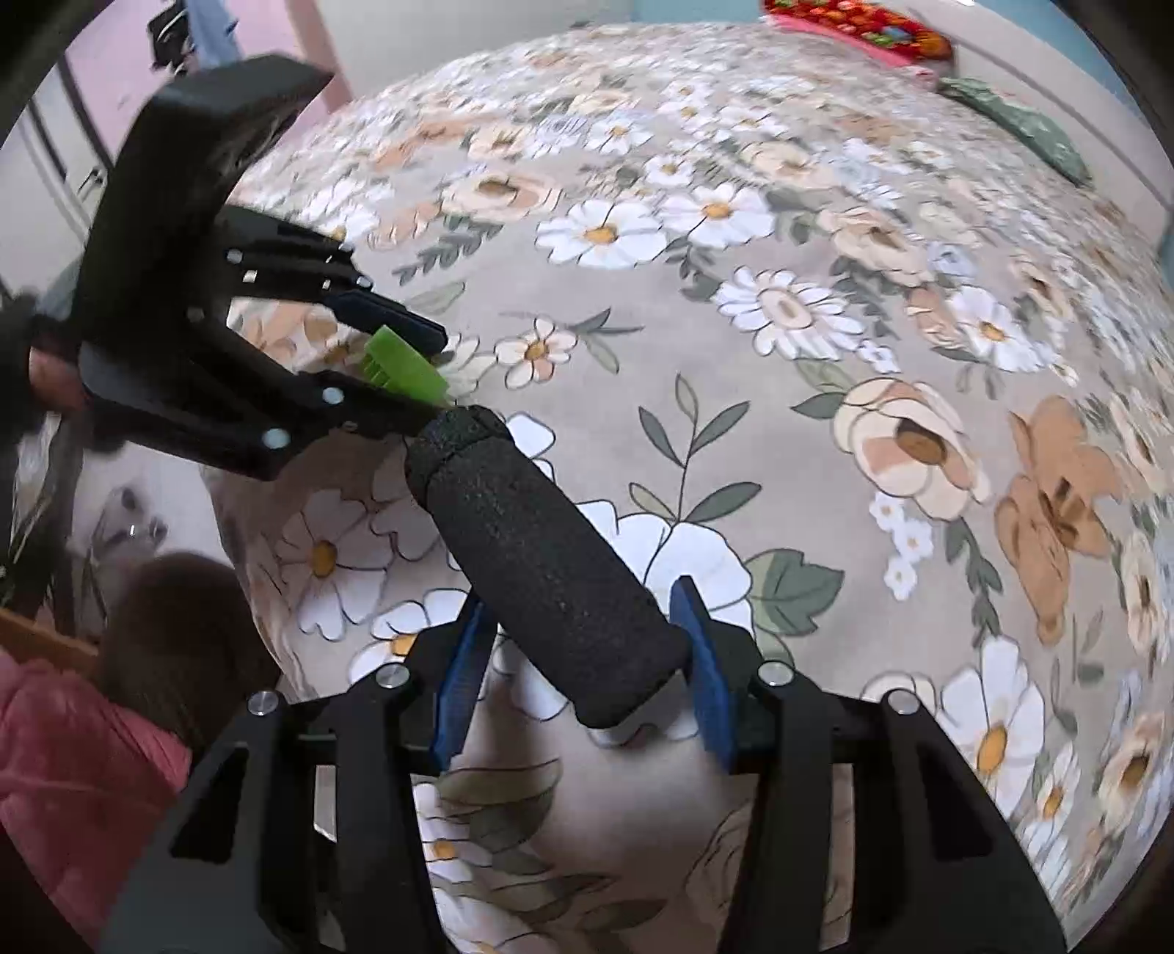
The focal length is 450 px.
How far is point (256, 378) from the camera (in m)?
0.119
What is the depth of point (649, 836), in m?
0.099
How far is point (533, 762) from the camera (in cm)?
11.3
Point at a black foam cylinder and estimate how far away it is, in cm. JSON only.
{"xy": [560, 591], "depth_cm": 9.4}
